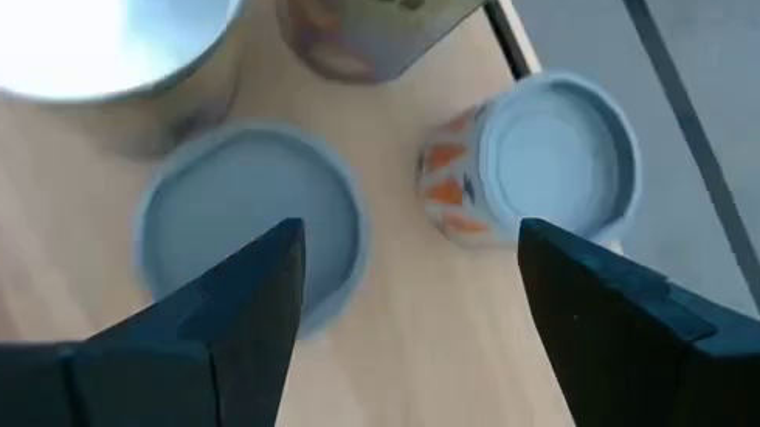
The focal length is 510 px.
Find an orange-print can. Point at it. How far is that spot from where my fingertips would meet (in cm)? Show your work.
Where the fingertips would meet: at (421, 237), depth ≈ 10.9 cm
Orange-print can: at (532, 156), depth ≈ 17.1 cm
Forward = object depth - fingertip depth = 17.1 - 10.9 = 6.2 cm
Right of the fingertips ≈ 4.4 cm
Down from the fingertips ≈ -1.7 cm
Total distance = √(forward² + right² + down²) = √(6.2² + 4.4² + (-1.7)²) = 7.8 cm
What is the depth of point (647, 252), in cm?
132.7
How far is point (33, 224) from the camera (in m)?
0.218
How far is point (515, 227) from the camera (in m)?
0.166
